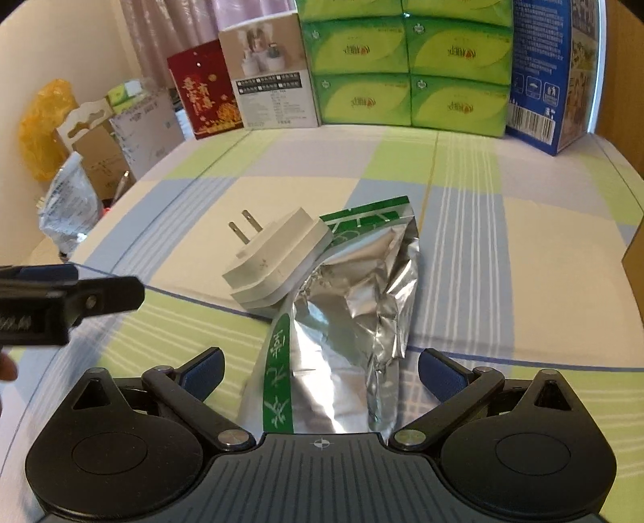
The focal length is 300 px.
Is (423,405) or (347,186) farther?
(347,186)

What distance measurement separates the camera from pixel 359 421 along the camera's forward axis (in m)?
0.102

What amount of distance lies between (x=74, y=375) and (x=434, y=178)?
38.7 centimetres

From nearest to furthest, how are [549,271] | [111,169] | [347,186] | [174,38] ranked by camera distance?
[549,271] → [347,186] → [111,169] → [174,38]

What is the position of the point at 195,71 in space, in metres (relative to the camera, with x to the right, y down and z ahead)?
(-0.195, -0.326, 0.365)

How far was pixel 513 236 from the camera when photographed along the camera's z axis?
21.1 cm

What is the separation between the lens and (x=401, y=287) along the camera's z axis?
0.523 feet

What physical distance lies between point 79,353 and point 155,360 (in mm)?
99

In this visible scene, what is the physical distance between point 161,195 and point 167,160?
127mm

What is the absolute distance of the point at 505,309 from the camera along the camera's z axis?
0.172 m

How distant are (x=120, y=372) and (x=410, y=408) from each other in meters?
0.205

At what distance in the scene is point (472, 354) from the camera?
158 millimetres

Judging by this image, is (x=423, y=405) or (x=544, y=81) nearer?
(x=423, y=405)

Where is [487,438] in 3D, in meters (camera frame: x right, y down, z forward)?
(0.036, 0.035, 0.051)

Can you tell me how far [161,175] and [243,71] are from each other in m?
0.201

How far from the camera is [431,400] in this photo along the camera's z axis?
0.146 metres

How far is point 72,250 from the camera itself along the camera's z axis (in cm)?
74.9

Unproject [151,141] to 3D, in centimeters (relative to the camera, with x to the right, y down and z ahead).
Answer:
(-64.3, -52.5, 94.3)

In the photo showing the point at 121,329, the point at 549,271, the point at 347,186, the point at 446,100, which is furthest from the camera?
the point at 446,100

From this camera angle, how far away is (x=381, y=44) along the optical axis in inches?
11.16

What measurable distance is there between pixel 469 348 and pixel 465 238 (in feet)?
0.317

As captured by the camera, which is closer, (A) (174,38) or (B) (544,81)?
(B) (544,81)

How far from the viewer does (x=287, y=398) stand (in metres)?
0.124
